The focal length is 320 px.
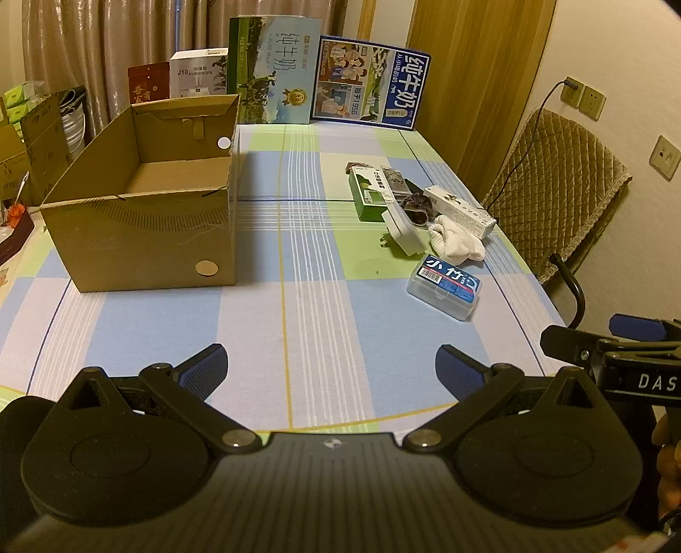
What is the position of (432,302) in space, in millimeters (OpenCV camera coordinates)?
(121, 40, 367)

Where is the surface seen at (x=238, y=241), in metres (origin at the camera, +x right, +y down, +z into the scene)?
(-0.125, -0.037, 0.412)

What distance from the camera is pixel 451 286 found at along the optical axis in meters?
0.35

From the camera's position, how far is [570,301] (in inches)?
31.13

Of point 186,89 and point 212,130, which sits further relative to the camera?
point 186,89

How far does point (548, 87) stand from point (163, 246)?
1.16 m

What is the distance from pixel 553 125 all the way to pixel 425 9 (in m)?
0.51

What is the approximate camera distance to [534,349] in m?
0.34

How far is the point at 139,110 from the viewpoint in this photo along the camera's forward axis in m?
0.45

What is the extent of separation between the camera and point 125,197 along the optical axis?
0.24 m

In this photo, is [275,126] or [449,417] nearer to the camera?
[449,417]

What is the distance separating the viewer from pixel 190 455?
0.05 metres

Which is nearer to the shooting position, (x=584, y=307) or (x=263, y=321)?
(x=263, y=321)

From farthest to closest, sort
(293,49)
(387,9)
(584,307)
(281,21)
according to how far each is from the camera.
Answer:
(387,9)
(293,49)
(281,21)
(584,307)

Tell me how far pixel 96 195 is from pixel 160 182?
146 mm

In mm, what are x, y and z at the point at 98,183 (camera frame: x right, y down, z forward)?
(-335, -122, 352)

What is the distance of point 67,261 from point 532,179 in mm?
1135

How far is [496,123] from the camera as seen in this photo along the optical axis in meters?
0.93

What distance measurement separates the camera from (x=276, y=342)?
31.1cm

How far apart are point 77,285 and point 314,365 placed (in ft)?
0.99

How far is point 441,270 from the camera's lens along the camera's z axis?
37.2 centimetres

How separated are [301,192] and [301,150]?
0.16 m

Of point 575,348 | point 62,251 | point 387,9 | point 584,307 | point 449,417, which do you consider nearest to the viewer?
point 449,417
